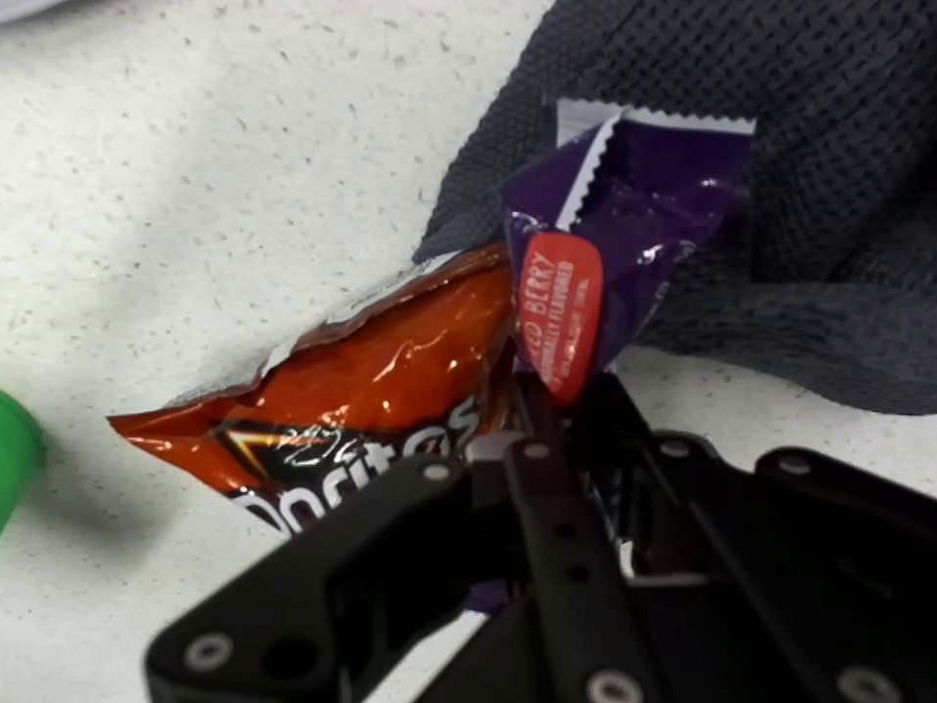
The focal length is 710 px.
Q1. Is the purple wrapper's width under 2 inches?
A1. Yes

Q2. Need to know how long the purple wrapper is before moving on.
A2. I make the purple wrapper about 2.1 inches.

